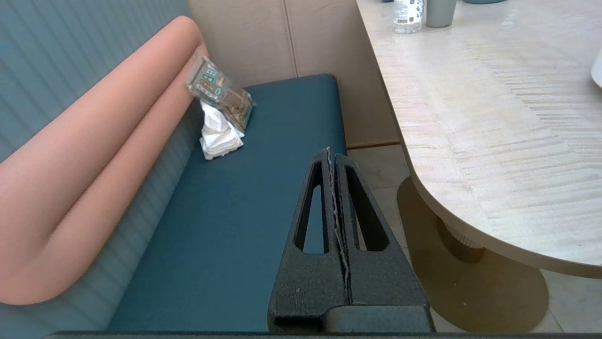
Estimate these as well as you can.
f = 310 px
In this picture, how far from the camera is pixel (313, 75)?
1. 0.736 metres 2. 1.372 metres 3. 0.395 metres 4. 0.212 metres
2.
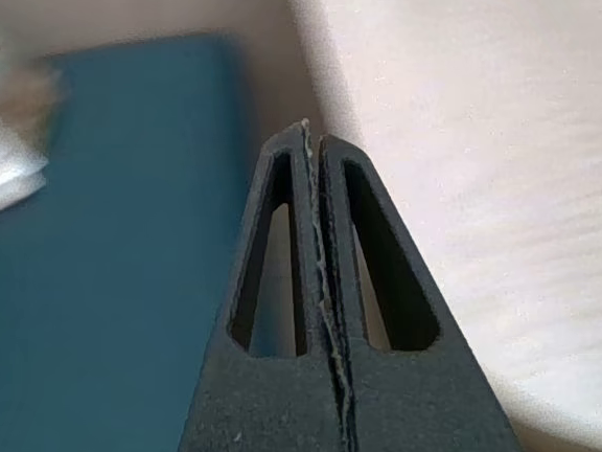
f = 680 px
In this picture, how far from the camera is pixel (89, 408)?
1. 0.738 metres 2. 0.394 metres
1.
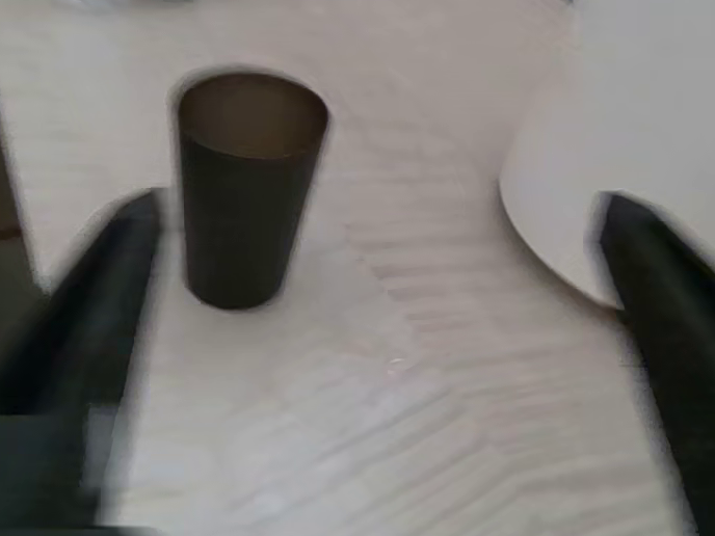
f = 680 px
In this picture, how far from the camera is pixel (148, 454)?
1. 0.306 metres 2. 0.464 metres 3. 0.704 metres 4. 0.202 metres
1.
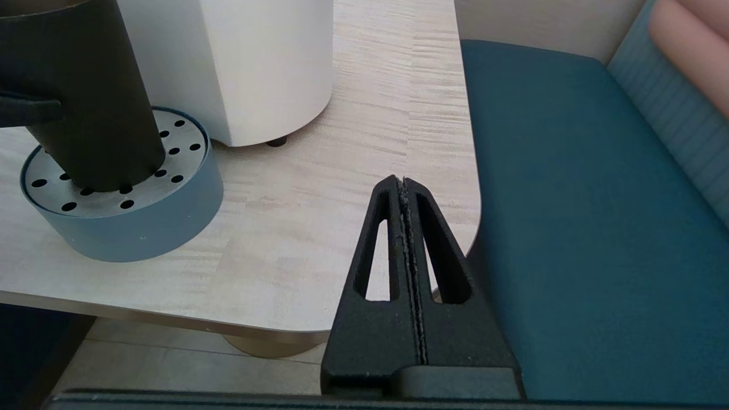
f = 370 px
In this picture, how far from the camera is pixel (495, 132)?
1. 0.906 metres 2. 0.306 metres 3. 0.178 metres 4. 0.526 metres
1.
